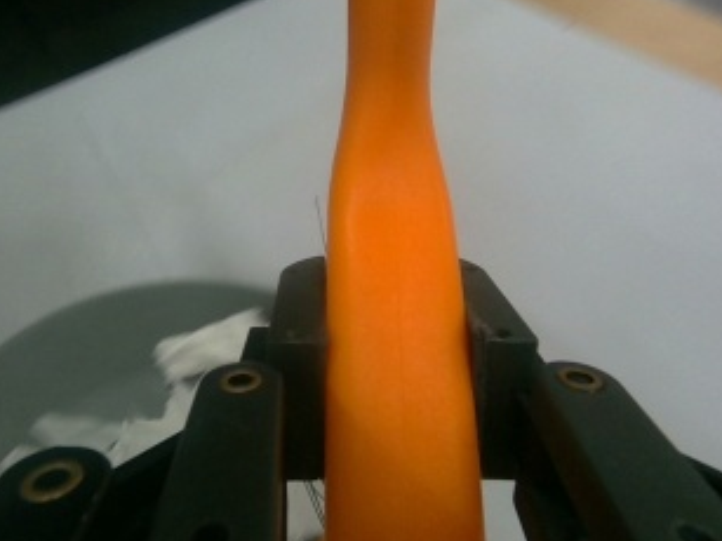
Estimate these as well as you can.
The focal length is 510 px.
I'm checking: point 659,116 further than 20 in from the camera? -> No.
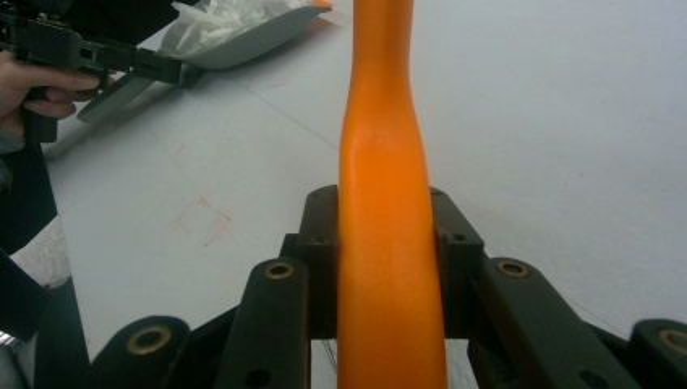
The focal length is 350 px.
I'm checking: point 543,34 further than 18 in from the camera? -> No.
